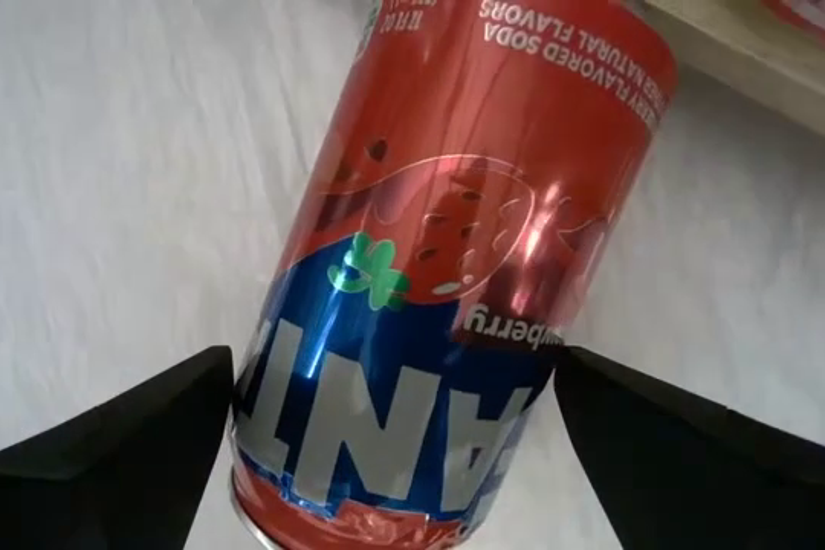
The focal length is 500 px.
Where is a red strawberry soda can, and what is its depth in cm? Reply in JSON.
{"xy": [463, 262], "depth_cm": 8.0}
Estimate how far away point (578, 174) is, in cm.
8.2
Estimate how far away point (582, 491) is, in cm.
14.4
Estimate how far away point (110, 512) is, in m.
0.06
